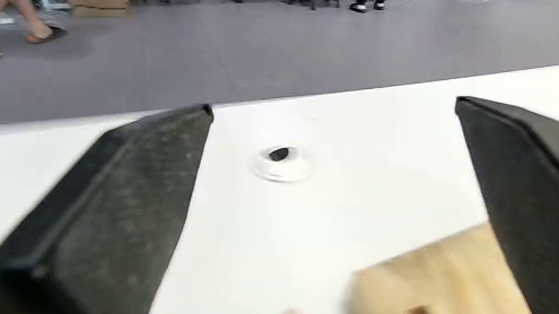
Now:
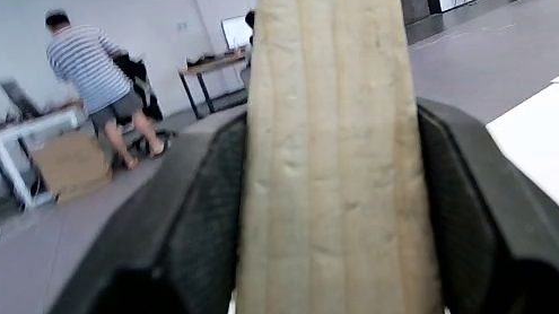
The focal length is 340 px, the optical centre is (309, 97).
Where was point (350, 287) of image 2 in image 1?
out of view
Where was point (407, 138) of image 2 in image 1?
moved
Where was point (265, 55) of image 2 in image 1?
moved
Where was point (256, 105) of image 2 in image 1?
moved
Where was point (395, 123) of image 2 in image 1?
moved
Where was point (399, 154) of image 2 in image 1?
moved
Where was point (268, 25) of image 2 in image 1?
moved
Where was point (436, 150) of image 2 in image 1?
on the gripper
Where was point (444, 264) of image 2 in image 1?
on the gripper
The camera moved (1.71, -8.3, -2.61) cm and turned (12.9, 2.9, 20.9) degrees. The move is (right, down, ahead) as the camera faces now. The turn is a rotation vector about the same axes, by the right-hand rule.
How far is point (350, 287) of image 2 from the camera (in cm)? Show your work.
Match in image 1: out of view, so can't triangulate
Depth by eye ≈ 6.8 cm
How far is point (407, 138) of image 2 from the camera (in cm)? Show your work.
Match in image 1: it moved, so can't triangulate
Depth by eye ≈ 7.7 cm
